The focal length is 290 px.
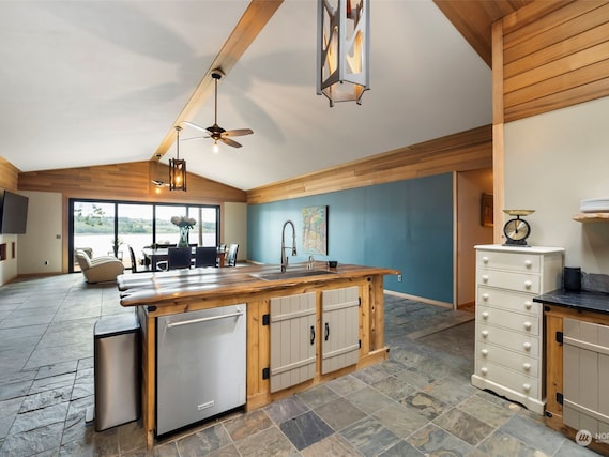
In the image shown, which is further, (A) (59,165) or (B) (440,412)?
(A) (59,165)

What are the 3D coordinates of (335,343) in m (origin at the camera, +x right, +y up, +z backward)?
(0.27, -0.99, -2.48)

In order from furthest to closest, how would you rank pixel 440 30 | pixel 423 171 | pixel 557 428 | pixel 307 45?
pixel 423 171 → pixel 307 45 → pixel 440 30 → pixel 557 428

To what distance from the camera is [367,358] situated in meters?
2.75

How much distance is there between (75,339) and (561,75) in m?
5.40

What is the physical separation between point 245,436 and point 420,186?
455cm

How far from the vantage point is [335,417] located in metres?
2.01

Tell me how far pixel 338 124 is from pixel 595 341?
4.19 meters

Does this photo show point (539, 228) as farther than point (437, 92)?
No

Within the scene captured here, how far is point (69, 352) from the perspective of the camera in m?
3.11

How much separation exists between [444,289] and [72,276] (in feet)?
29.5

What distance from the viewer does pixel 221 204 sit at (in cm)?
1082

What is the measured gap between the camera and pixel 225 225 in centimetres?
1082

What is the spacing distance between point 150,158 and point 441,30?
896cm

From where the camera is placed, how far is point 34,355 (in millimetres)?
3018

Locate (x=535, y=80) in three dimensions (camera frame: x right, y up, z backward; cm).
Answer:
(188, 120, -230)

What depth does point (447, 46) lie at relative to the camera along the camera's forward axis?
9.39 ft

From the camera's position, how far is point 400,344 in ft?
10.6

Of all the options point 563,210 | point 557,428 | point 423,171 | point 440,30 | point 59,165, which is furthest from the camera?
point 59,165

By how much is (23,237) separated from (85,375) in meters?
7.62

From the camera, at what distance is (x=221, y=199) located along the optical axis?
1081 cm

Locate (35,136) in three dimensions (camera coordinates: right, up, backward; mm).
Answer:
(-4763, 1634, -5291)

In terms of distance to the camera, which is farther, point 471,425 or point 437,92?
point 437,92
